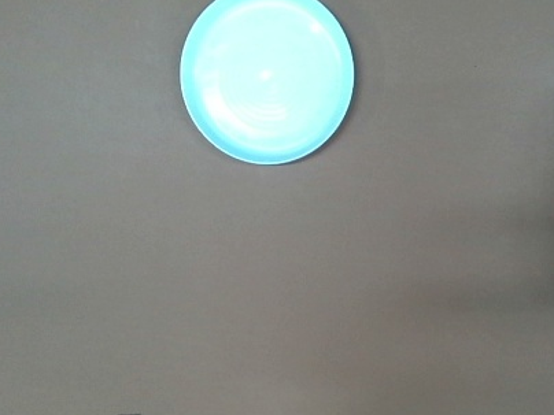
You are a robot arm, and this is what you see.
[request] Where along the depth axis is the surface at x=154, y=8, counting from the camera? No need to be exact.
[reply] roughly 605 mm
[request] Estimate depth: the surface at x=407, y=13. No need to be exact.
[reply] roughly 565 mm
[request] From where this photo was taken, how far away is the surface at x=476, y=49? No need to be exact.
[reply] roughly 558 mm
